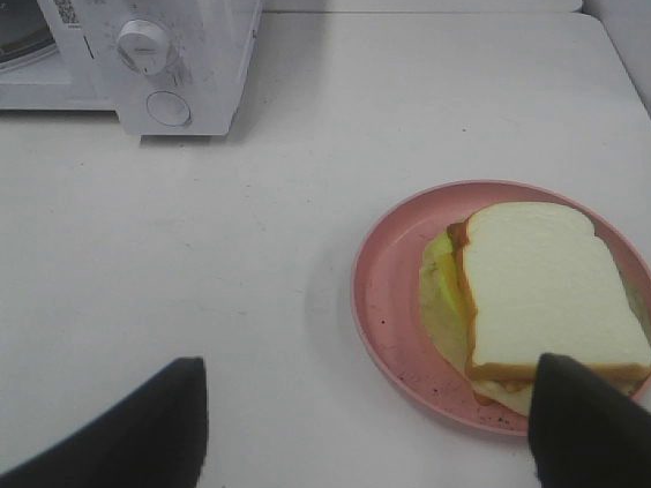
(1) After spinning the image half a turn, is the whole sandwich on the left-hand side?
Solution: yes
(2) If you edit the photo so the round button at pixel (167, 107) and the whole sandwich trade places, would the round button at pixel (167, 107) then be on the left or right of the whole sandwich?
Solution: right
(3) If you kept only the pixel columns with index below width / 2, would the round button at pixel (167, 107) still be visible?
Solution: yes
